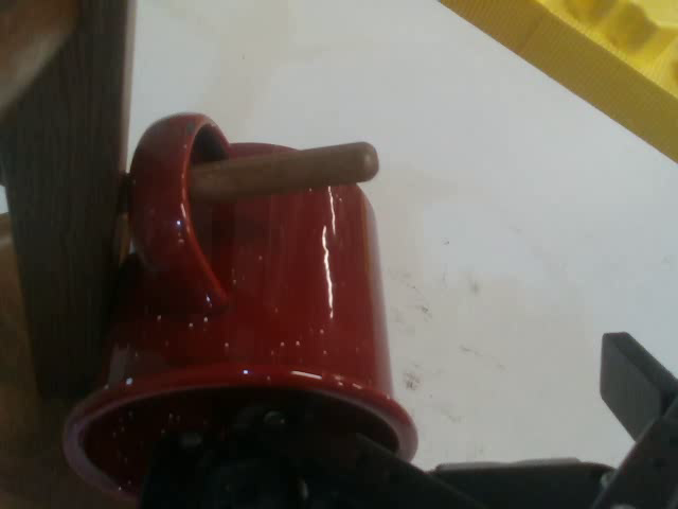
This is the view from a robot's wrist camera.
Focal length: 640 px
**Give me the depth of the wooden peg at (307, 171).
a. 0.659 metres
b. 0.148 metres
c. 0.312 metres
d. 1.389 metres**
b.

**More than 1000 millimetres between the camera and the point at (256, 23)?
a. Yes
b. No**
b.

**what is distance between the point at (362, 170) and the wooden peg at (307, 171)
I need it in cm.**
1.3 centimetres

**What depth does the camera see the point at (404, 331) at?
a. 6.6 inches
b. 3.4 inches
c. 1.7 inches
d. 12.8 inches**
d.

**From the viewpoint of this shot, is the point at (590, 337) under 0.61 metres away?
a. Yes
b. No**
a.

